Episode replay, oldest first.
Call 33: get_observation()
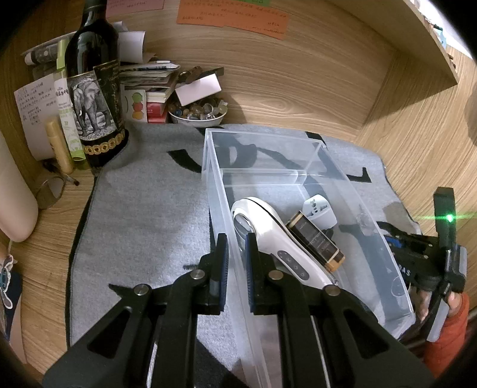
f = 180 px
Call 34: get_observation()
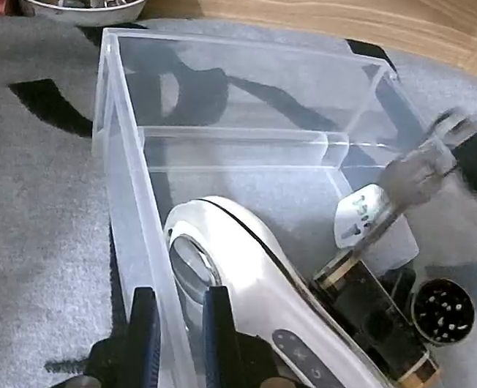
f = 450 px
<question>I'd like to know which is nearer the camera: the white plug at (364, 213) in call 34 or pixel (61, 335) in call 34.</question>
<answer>Going with pixel (61, 335) in call 34.</answer>
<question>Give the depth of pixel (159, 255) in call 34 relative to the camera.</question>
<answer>Depth: 11.9 centimetres.</answer>
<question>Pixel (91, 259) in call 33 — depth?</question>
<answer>It's roughly 13.7 centimetres from the lens.</answer>
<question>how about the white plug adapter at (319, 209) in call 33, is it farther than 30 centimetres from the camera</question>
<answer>nope</answer>
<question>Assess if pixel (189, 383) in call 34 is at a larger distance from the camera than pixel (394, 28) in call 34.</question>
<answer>nope</answer>
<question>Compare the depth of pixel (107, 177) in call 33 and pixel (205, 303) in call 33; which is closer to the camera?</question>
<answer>I'd say pixel (205, 303) in call 33.</answer>
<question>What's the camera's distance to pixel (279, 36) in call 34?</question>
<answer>The camera is 37.6 centimetres from pixel (279, 36) in call 34.</answer>
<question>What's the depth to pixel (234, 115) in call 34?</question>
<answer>Approximately 23.9 centimetres.</answer>
